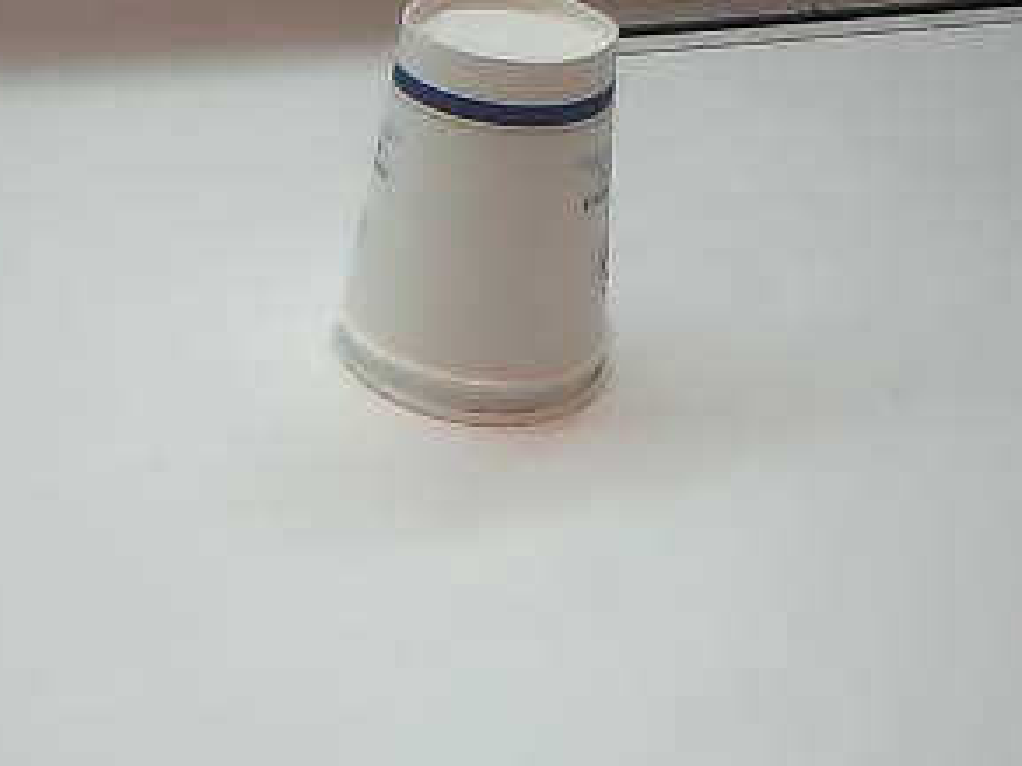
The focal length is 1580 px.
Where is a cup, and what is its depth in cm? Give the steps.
Location: (484, 204)
Opposite edges: (364, 203), (609, 208)
Size in the image = √((609 - 364)² + (208 - 203)²) = 245 px
Physical size ≈ 6.2 cm
Distance = focal length × physical size / size in the image = 1580 × 6.2 / 245 = 40.0 cm
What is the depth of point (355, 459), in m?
0.392
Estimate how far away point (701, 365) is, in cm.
44.5
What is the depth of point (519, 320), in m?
0.404
